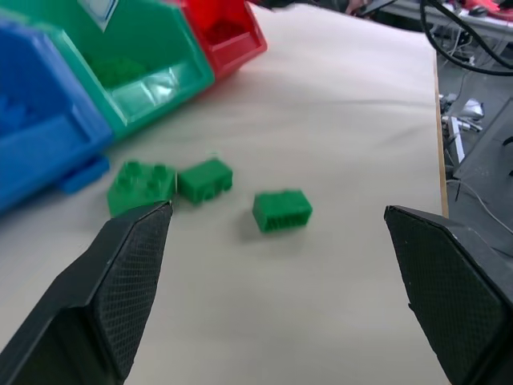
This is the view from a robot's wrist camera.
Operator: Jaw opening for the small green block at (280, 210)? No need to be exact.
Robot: That'd be about 2 centimeters.
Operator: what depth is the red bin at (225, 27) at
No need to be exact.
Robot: Close to 35 centimeters.
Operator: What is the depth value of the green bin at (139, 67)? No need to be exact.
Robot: I'd estimate 27 centimeters.
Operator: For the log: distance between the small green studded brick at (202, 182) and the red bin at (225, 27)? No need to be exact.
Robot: That's roughly 24 centimeters.
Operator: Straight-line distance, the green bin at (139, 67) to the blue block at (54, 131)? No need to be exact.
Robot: approx 13 centimeters
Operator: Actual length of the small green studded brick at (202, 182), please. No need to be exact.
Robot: around 4 centimeters
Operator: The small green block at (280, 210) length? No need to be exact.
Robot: I'd put the small green block at (280, 210) at 3 centimeters.
